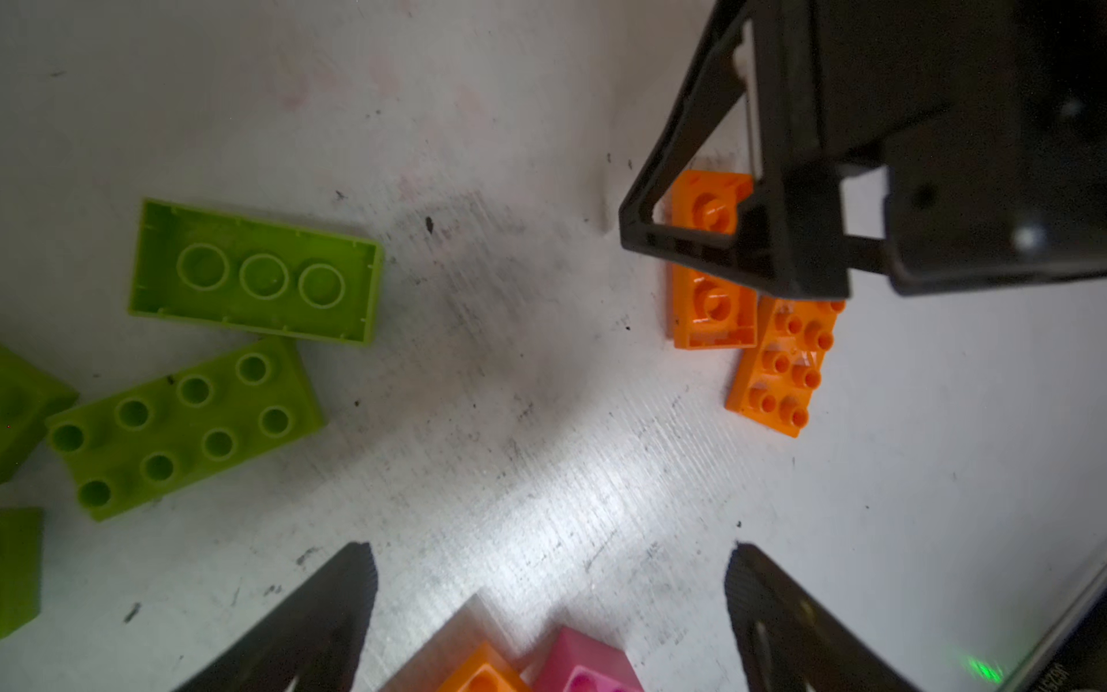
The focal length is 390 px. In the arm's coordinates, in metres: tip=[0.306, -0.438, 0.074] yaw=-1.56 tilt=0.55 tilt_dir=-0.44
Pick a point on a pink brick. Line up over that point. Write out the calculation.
Pink brick: pixel (586, 666)
Spot straight below the gripper: (515, 491)
Error right in the image ≈ 0.022 m
Error up in the image ≈ -0.054 m
Image right, in the arm's axes = (cos(yaw), sin(yaw)) = (cos(-1.56), sin(-1.56)) = (0.011, -1.000)
Image up, in the arm's axes = (-sin(yaw), cos(yaw)) = (1.000, 0.011)
Move = error right × image right + error up × image up = 0.022 × (0.011, -1.000) + (-0.054) × (1.000, 0.011) = (-0.054, -0.023) m
Goal = tip + move = (0.306, -0.438) + (-0.054, -0.023) = (0.252, -0.461) m
Length of the move = √((-0.054)² + (-0.023)²) = 0.059 m
Lined up before moving (within 0.02 m)? 0.059 ≥ 0.02, so no
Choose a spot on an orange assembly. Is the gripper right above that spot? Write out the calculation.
Orange assembly: pixel (712, 304)
Spot straight below the gripper: (515, 491)
Error right in the image ≈ 0.076 m
Error up in the image ≈ 0.066 m
Image right, in the arm's axes = (cos(yaw), sin(yaw)) = (cos(-1.56), sin(-1.56)) = (0.011, -1.000)
Image up, in the arm's axes = (-sin(yaw), cos(yaw)) = (1.000, 0.011)
Move = error right × image right + error up × image up = 0.076 × (0.011, -1.000) + 0.066 × (1.000, 0.011) = (0.067, -0.075) m
Goal = tip + move = (0.306, -0.438) + (0.067, -0.075) = (0.373, -0.513) m
Length of the move = √(0.067² + (-0.075)²) = 0.101 m
Lined up (within 0.02 m)? 0.101 ≥ 0.02, so no
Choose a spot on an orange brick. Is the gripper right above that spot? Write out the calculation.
Orange brick: pixel (778, 378)
Spot straight below the gripper: (515, 491)
Error right in the image ≈ 0.108 m
Error up in the image ≈ 0.039 m
Image right, in the arm's axes = (cos(yaw), sin(yaw)) = (cos(-1.56), sin(-1.56)) = (0.011, -1.000)
Image up, in the arm's axes = (-sin(yaw), cos(yaw)) = (1.000, 0.011)
Move = error right × image right + error up × image up = 0.108 × (0.011, -1.000) + 0.039 × (1.000, 0.011) = (0.040, -0.108) m
Goal = tip + move = (0.306, -0.438) + (0.040, -0.108) = (0.346, -0.546) m
Length of the move = √(0.040² + (-0.108)²) = 0.115 m
Lined up (within 0.02 m)? 0.115 ≥ 0.02, so no
